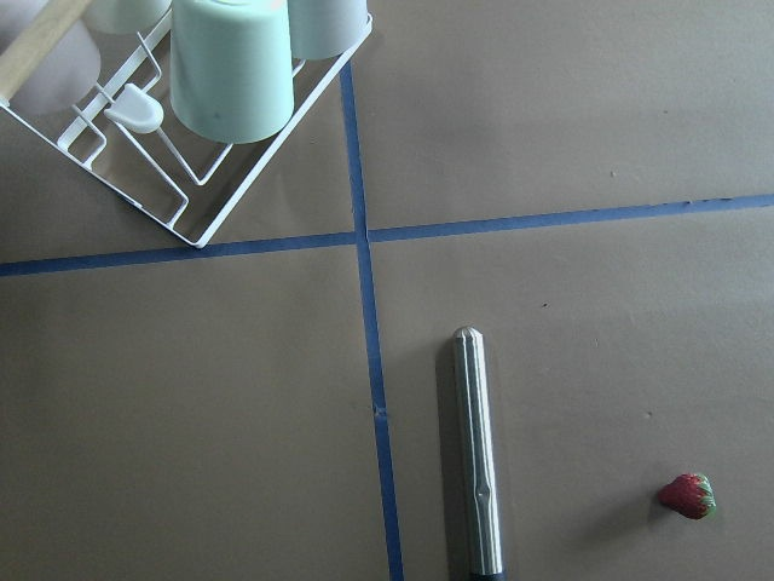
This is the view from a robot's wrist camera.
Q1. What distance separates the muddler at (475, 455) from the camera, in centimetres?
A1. 40.4 cm

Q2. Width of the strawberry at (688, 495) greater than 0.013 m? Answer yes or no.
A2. Yes

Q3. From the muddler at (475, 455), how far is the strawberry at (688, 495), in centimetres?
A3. 15.5 cm

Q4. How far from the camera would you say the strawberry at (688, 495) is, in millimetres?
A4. 401 mm

